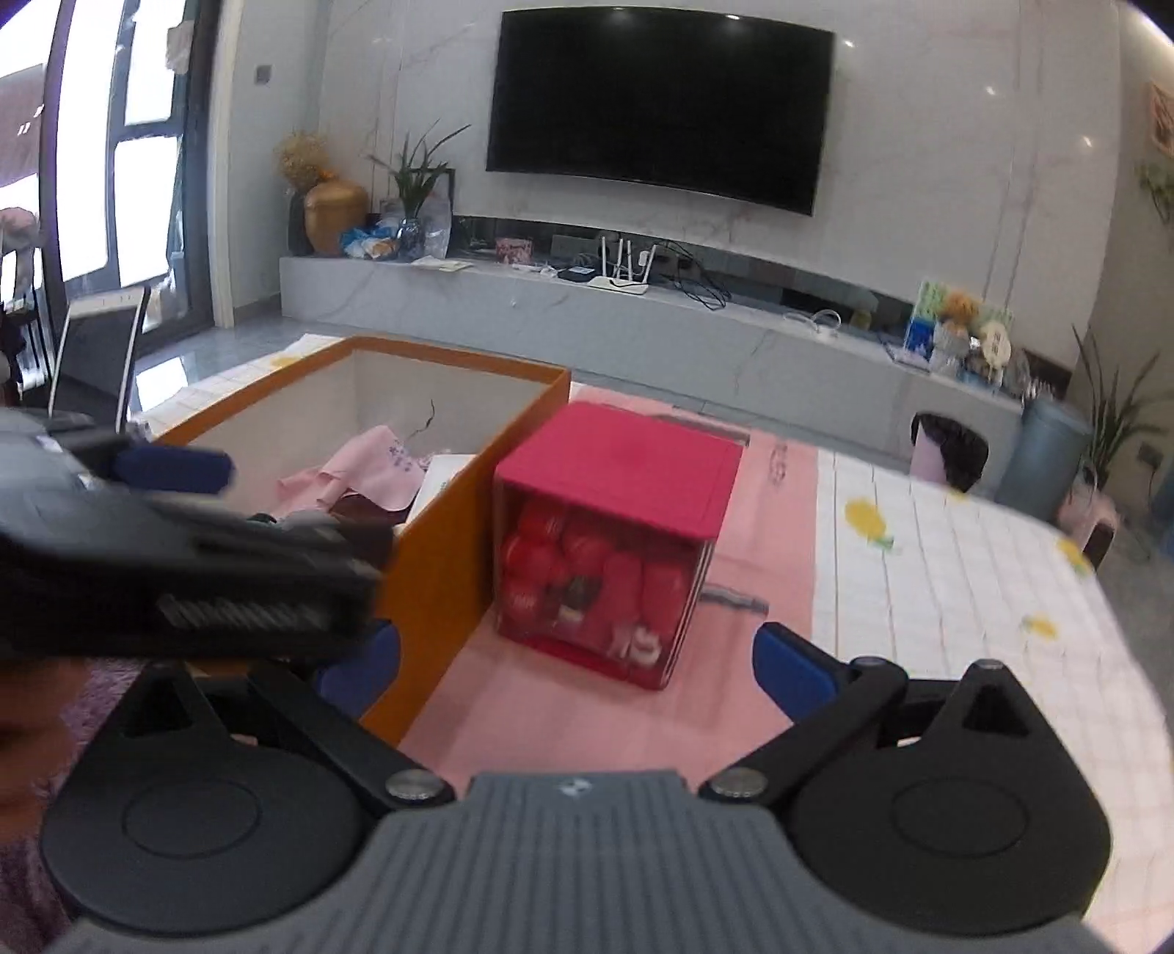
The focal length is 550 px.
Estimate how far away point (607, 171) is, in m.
1.64
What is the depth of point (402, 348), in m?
0.44
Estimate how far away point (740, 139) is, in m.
1.43
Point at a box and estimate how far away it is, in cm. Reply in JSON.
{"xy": [609, 508], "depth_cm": 25.7}
